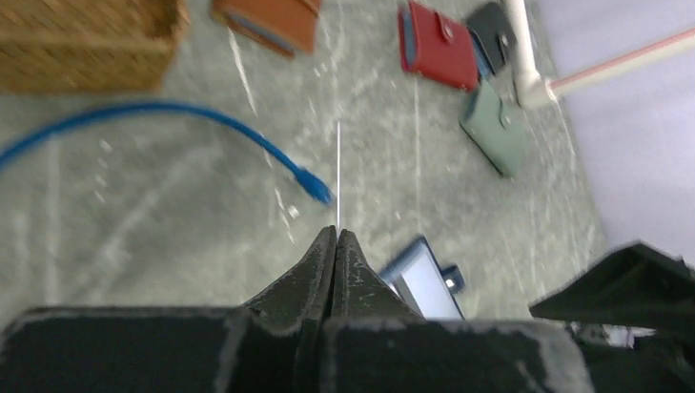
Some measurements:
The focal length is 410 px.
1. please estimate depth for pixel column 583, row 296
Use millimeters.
265 millimeters
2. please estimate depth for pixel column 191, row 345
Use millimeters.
33 millimeters
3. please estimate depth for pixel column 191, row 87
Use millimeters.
273 millimeters
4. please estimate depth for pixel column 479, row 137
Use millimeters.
468 millimeters
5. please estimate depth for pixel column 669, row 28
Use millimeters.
607 millimeters
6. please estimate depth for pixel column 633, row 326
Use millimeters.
235 millimeters
